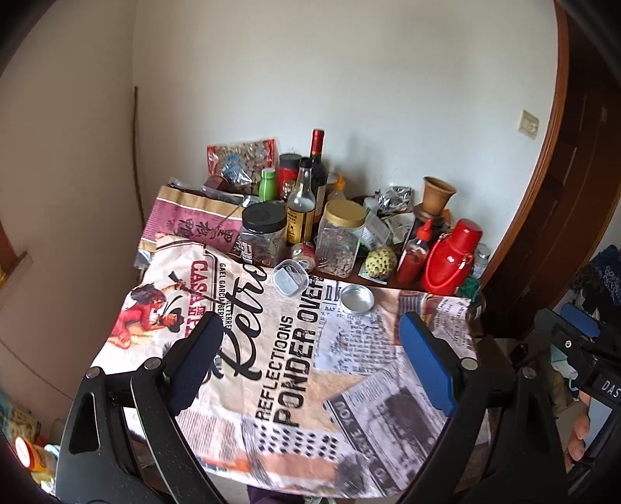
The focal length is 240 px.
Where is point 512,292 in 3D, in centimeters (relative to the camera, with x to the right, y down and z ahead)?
(151.7, 32.6, 129.7)

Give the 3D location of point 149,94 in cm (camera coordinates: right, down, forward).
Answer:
(-58.3, -56.1, 57.3)

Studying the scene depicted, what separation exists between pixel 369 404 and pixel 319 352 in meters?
0.128

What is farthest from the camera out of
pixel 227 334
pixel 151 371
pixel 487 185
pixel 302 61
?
pixel 487 185

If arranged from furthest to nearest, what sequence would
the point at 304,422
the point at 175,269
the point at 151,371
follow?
the point at 175,269 → the point at 304,422 → the point at 151,371

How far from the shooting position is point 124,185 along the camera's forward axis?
0.703 metres

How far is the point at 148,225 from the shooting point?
1.609 feet

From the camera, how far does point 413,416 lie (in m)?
0.294

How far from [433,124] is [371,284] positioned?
1.644ft

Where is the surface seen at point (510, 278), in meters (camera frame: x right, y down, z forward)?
(1.516, 0.219, 1.322)

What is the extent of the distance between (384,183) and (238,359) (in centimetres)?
63.3

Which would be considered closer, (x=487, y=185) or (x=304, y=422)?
(x=304, y=422)

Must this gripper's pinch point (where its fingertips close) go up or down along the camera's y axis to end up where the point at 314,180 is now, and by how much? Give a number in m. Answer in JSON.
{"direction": "up", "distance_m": 0.198}

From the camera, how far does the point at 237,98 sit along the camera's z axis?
594 millimetres

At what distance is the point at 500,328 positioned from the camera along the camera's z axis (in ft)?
4.329

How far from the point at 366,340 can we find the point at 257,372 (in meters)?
0.205

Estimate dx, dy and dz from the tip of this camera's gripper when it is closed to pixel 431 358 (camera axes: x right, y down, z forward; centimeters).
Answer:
(4.8, 0.8, -5.2)

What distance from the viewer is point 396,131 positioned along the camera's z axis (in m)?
0.601

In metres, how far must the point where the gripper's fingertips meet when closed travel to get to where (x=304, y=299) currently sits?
0.356

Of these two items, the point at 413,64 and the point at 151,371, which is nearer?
the point at 151,371

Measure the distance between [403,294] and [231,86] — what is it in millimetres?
750

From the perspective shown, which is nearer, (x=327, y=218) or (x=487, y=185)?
(x=327, y=218)

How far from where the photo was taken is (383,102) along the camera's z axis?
0.555 m

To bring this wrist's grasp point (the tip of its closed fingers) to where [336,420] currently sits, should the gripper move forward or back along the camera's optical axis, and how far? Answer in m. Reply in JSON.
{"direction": "forward", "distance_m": 0.163}

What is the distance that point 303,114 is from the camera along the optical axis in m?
0.612

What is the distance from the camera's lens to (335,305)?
475 millimetres

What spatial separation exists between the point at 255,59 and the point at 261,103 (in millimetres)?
148
